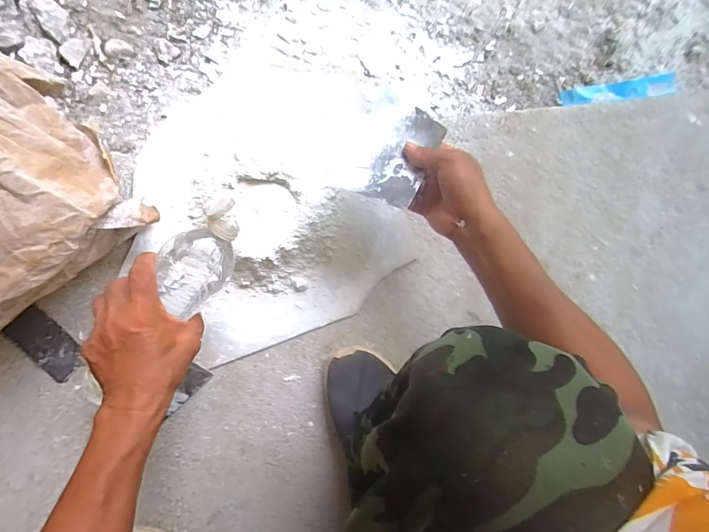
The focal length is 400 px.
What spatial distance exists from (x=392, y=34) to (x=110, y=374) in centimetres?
76.7

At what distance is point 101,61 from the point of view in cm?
77.1

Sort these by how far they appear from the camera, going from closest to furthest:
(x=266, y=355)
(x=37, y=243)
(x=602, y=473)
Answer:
(x=602, y=473), (x=37, y=243), (x=266, y=355)

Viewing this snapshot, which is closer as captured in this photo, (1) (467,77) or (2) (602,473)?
(2) (602,473)

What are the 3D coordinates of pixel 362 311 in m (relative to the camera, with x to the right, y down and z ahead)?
(0.012, 0.066, 0.579)

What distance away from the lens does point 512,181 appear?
594 millimetres

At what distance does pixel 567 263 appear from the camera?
61.2cm

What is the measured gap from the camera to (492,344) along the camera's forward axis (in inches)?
8.27

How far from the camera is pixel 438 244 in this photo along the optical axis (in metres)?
0.587

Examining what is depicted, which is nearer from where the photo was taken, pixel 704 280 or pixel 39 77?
pixel 39 77

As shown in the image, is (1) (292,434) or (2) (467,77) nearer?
(1) (292,434)

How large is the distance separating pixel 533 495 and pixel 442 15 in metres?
0.894

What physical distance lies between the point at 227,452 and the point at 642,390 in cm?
51.6

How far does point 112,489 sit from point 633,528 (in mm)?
353

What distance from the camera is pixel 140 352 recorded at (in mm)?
358

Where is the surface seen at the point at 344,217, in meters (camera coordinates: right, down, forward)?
(-0.014, -0.070, 0.565)

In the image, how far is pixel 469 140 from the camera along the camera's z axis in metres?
0.581

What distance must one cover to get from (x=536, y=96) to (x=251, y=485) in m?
0.898

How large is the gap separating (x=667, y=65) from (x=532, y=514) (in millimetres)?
1059

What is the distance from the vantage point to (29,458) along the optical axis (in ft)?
1.800

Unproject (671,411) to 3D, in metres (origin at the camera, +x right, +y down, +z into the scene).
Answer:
(0.519, 0.238, 0.649)

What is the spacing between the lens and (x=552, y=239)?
2.008ft

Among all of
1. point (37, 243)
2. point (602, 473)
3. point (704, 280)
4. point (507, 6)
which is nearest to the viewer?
point (602, 473)
